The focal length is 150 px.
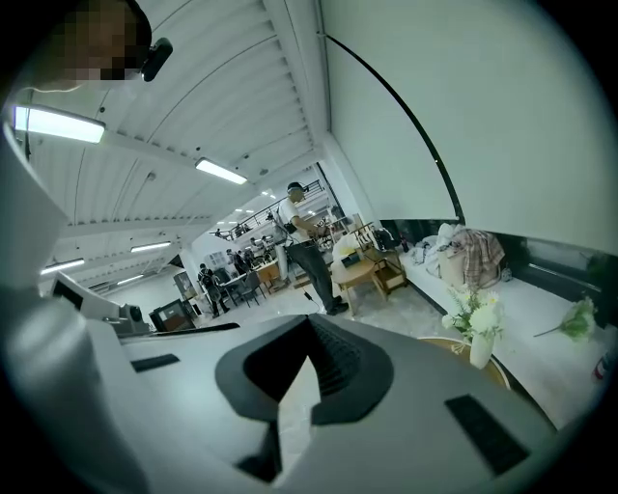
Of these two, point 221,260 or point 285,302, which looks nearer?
point 285,302

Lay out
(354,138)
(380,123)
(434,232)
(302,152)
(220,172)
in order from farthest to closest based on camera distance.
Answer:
(302,152) → (220,172) → (354,138) → (434,232) → (380,123)

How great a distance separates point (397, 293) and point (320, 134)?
113.67 inches

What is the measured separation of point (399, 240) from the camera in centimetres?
142.5

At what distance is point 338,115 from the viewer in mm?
1605

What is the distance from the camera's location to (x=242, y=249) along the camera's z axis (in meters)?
4.496

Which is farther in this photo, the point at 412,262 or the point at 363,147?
the point at 363,147

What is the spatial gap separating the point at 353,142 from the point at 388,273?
186.8cm

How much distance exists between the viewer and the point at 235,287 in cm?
444.4

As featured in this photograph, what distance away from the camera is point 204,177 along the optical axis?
232.6 cm

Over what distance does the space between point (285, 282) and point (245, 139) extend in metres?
3.536

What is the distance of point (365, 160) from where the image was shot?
5.537ft

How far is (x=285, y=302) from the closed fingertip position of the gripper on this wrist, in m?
3.066

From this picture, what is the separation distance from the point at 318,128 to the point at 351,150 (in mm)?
778

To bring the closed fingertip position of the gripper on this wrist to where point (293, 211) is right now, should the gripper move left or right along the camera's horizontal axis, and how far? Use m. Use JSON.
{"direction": "left", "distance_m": 0.164}

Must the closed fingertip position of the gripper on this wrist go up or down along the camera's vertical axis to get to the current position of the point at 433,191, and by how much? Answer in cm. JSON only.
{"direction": "up", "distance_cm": 40.7}

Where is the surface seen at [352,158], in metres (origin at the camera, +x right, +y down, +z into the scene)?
(0.709, -1.330, 2.077)

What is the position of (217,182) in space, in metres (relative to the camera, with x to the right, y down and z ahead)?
(-1.977, -1.304, 2.763)

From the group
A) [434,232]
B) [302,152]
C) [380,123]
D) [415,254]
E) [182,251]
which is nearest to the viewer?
[380,123]

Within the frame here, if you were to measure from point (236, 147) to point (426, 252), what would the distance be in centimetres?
304.6

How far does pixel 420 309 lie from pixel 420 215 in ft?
2.840

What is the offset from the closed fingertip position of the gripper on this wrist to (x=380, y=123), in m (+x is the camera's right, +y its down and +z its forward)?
(0.613, -1.042, 0.836)

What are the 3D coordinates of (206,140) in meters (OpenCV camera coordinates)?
(-1.480, -1.483, 1.599)

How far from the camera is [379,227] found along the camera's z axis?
238.5cm

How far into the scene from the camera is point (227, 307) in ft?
13.529

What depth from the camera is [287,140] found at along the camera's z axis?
8.446 feet

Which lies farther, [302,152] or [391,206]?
[302,152]
